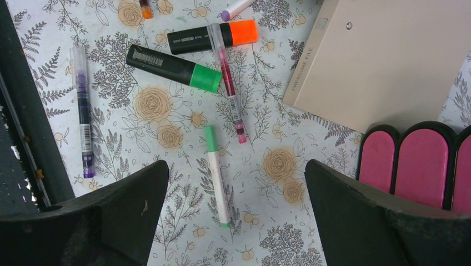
the purple pen located at [77, 51] depth along approach from fingertips	0.148 m
L/R of the purple pen located at [77, 51] w.r.t. gripper	Left
the green cap located at [206, 77] separation from fingertips	0.154 m
